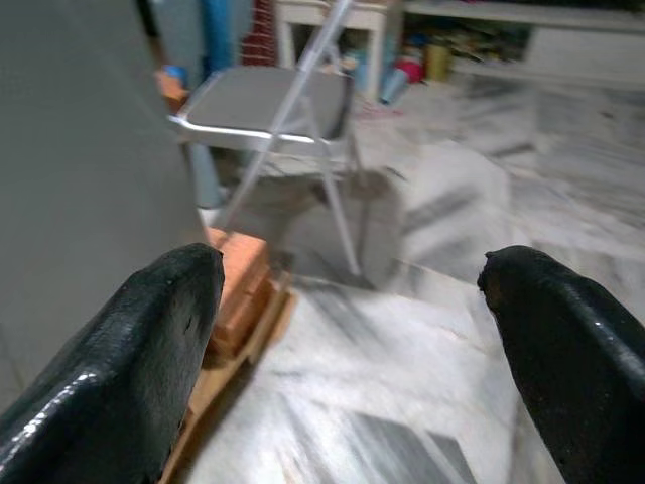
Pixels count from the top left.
In this image, the depth of the surface at x=259, y=138 is roughly 85cm.
In this image, the depth of the surface at x=274, y=459 is roughly 77cm.
In this image, the depth of the surface at x=573, y=348 is roughly 7cm.
